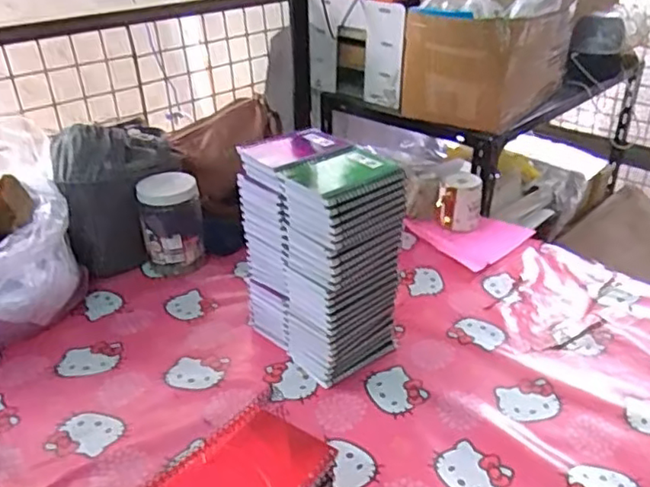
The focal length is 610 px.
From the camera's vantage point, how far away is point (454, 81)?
1.16 m

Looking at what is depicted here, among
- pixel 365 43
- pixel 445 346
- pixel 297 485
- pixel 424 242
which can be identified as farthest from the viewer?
pixel 365 43

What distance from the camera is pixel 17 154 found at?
3.313 ft

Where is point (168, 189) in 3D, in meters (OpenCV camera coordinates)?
(-0.258, -0.089, 1.020)

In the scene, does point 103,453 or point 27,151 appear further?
point 27,151

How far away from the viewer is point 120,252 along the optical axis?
1.04 metres

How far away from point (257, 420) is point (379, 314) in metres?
0.35

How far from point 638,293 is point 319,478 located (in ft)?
2.37

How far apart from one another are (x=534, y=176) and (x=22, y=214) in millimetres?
1142

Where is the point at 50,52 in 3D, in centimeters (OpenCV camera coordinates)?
(-75.8, -53.1, 173.0)

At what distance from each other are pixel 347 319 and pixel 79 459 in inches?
13.96

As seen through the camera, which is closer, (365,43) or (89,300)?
(89,300)

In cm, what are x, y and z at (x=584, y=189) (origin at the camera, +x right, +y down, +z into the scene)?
(66.6, -14.0, 152.7)

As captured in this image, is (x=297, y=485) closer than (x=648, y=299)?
Yes

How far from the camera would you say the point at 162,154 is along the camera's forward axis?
3.517 feet

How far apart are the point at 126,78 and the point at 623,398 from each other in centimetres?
99.9

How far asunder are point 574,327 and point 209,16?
930 millimetres

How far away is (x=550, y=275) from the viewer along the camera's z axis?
1.02 meters

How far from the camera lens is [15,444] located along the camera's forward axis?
0.75 meters

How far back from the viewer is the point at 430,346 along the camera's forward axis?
34.65 inches

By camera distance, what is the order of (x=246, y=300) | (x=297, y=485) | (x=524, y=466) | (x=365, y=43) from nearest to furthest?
(x=297, y=485) < (x=524, y=466) < (x=246, y=300) < (x=365, y=43)

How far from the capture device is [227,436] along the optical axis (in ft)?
1.67

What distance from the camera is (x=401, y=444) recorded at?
0.72 metres
